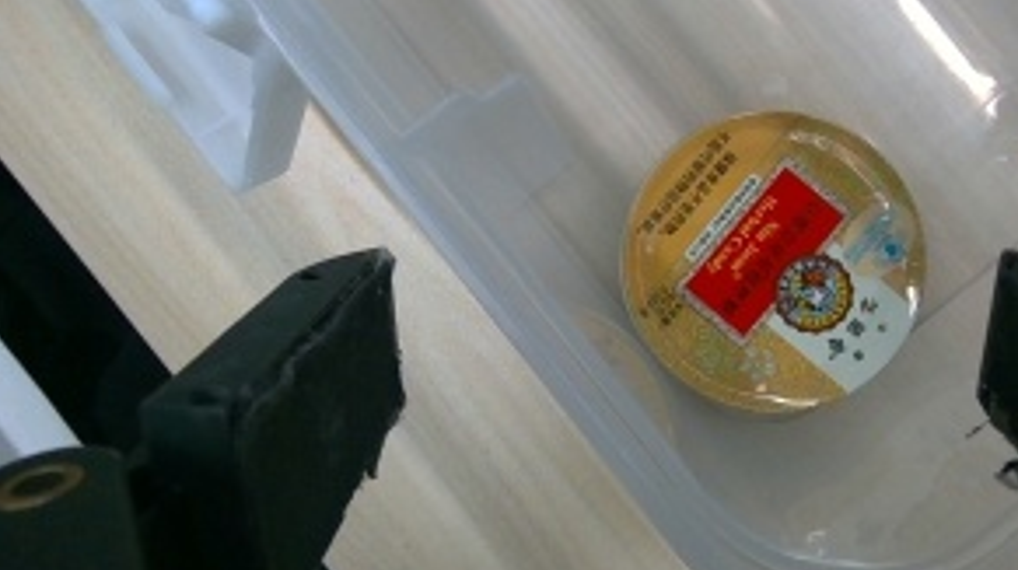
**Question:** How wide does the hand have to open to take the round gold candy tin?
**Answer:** Close to 6.7cm.

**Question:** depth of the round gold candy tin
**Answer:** The round gold candy tin sits about 17.2cm away.

